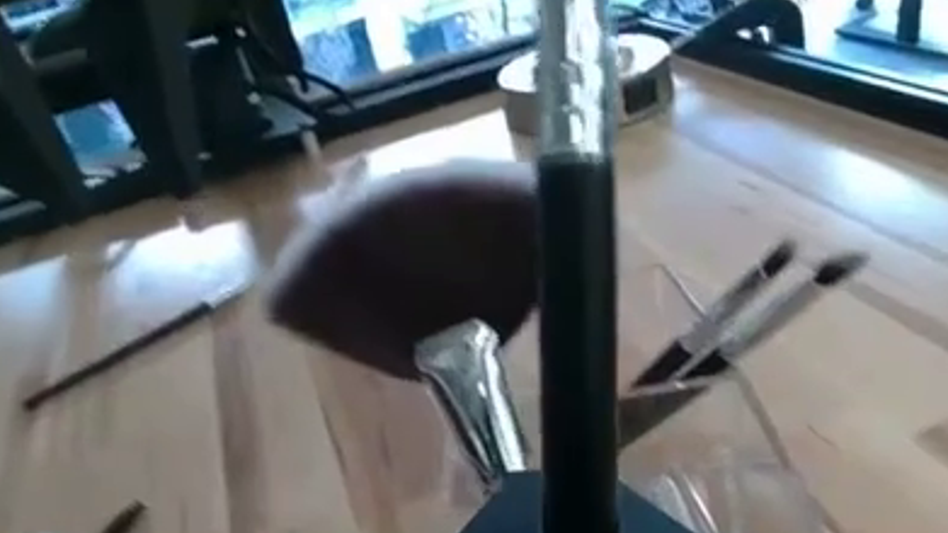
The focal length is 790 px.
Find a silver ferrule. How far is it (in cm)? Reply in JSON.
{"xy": [459, 354], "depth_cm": 17.2}
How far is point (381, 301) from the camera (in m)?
0.173
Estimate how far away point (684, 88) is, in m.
0.592
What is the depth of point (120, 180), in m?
0.622
